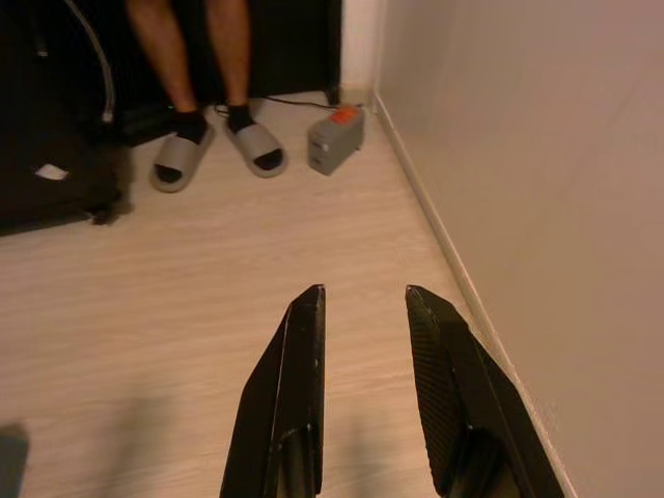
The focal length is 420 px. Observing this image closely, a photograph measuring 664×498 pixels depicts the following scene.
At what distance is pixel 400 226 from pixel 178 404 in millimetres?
626

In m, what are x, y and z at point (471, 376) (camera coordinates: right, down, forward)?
(0.024, 0.023, 0.075)

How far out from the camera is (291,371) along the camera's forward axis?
0.076 meters

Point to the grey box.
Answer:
(336, 137)

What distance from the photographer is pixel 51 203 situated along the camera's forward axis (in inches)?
37.63

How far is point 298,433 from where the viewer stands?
67 millimetres

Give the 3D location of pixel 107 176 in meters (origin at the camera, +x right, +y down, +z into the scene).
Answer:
(-0.502, -0.153, 0.954)

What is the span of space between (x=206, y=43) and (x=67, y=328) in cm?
76.3

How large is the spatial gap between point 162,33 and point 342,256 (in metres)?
0.641

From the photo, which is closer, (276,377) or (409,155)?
(276,377)

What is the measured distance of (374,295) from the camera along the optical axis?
3.095ft

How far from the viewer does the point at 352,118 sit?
1120 millimetres

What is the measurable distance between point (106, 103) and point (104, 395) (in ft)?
2.109

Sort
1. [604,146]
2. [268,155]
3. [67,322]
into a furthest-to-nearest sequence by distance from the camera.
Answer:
[268,155] → [67,322] → [604,146]

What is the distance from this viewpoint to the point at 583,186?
0.540m

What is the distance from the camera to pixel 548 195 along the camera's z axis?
605 mm

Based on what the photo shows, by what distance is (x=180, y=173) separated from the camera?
3.647ft

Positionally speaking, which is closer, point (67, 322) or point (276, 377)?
point (276, 377)
